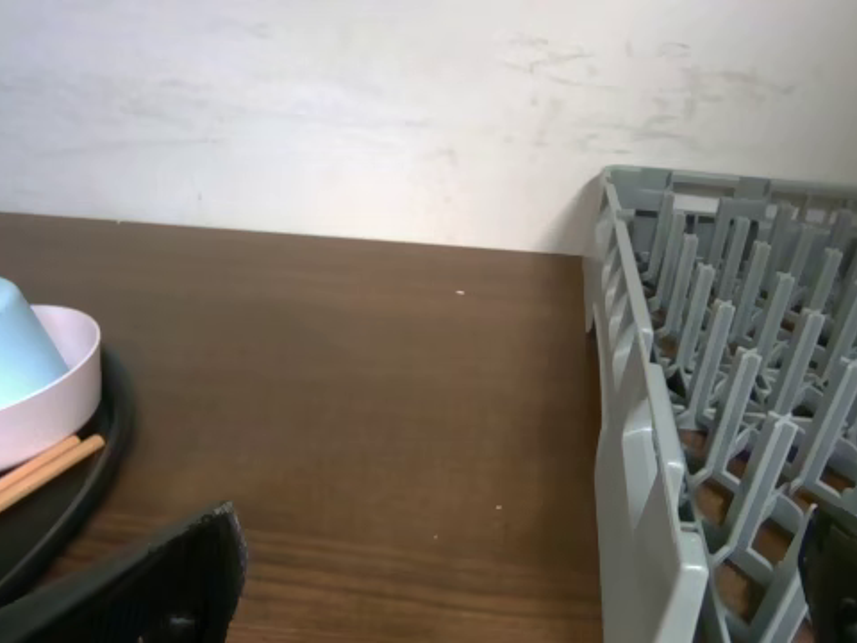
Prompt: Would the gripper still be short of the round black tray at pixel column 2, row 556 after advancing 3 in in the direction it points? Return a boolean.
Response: True

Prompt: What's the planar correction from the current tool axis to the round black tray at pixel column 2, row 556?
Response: Left: 9.6 in, down: 5.7 in

